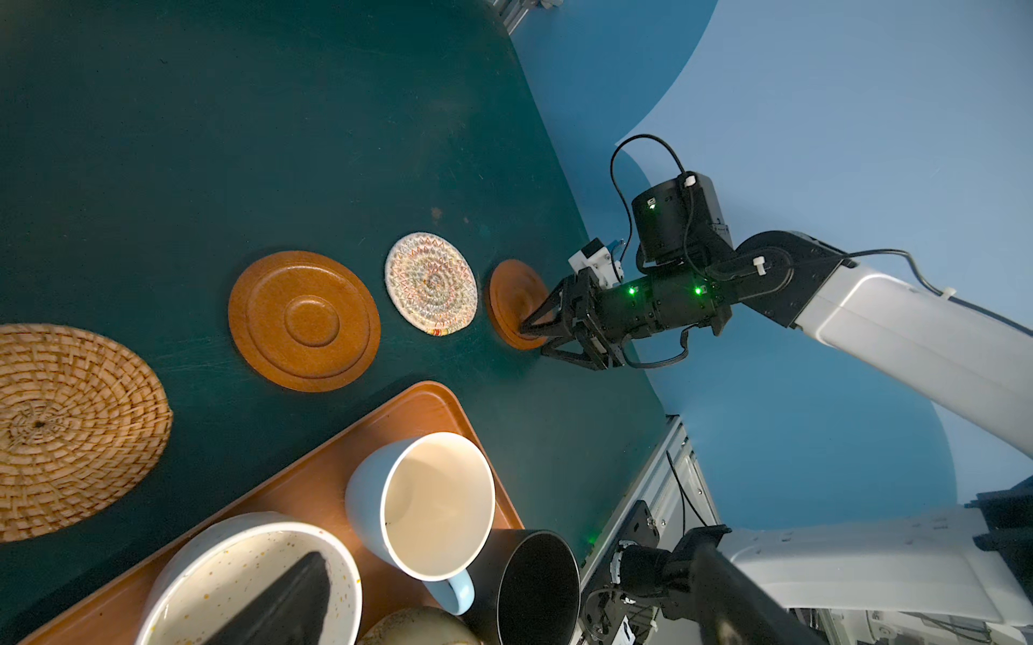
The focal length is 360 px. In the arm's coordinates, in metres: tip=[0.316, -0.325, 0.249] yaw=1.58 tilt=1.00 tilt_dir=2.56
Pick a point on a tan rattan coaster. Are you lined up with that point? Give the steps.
Tan rattan coaster: at (84, 404)
Going straight down, the gripper lands at: (296, 510)
Offset right in the image: about -0.116 m
Offset up in the image: about 0.060 m
Image right, in the arm's axes = (cos(yaw), sin(yaw)) = (cos(1.58), sin(1.58)) = (-0.009, 1.000)
Image up, in the arm's axes = (-sin(yaw), cos(yaw)) = (-1.000, -0.009)
Move = offset right * image right + offset up * image up = -0.116 * (-0.009, 1.000) + 0.060 * (-1.000, -0.009) = (-0.059, -0.117) m
Goal = tip + move = (0.316, -0.325) + (-0.059, -0.117) = (0.257, -0.442) m
Length of the move = sqrt((-0.059)^2 + (-0.117)^2) = 0.131 m
Lined up (within 0.02 m)? 0.131 >= 0.02, so no
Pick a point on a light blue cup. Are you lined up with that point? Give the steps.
Light blue cup: at (421, 487)
Going straight down, the gripper lands at: (296, 510)
Offset right in the image: about 0.082 m
Offset up in the image: about 0.013 m
Image right, in the arm's axes = (cos(yaw), sin(yaw)) = (cos(1.58), sin(1.58)) = (-0.009, 1.000)
Image up, in the arm's axes = (-sin(yaw), cos(yaw)) = (-1.000, -0.009)
Move = offset right * image right + offset up * image up = 0.082 * (-0.009, 1.000) + 0.013 * (-1.000, -0.009) = (-0.014, 0.082) m
Goal = tip + move = (0.316, -0.325) + (-0.014, 0.082) = (0.302, -0.243) m
Length of the move = sqrt((-0.014)^2 + 0.082^2) = 0.083 m
Lined up (within 0.02 m)? 0.083 >= 0.02, so no
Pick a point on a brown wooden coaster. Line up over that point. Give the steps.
Brown wooden coaster: at (303, 307)
Going straight down, the gripper lands at: (296, 510)
Offset right in the image: about -0.018 m
Offset up in the image: about 0.141 m
Image right, in the arm's axes = (cos(yaw), sin(yaw)) = (cos(1.58), sin(1.58)) = (-0.009, 1.000)
Image up, in the arm's axes = (-sin(yaw), cos(yaw)) = (-1.000, -0.009)
Move = offset right * image right + offset up * image up = -0.018 * (-0.009, 1.000) + 0.141 * (-1.000, -0.009) = (-0.141, -0.019) m
Goal = tip + move = (0.316, -0.325) + (-0.141, -0.019) = (0.175, -0.344) m
Length of the move = sqrt((-0.141)^2 + (-0.019)^2) = 0.142 m
Lined up before moving (within 0.02 m)? 0.142 >= 0.02, so no
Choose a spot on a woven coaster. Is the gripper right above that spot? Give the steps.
Woven coaster: at (428, 276)
Going straight down, the gripper lands at: (296, 510)
Offset right in the image: about 0.089 m
Offset up in the image: about 0.203 m
Image right, in the arm's axes = (cos(yaw), sin(yaw)) = (cos(1.58), sin(1.58)) = (-0.009, 1.000)
Image up, in the arm's axes = (-sin(yaw), cos(yaw)) = (-1.000, -0.009)
Move = offset right * image right + offset up * image up = 0.089 * (-0.009, 1.000) + 0.203 * (-1.000, -0.009) = (-0.204, 0.087) m
Goal = tip + move = (0.316, -0.325) + (-0.204, 0.087) = (0.112, -0.238) m
Length of the move = sqrt((-0.204)^2 + 0.087^2) = 0.222 m
Lined up (within 0.02 m)? 0.222 >= 0.02, so no
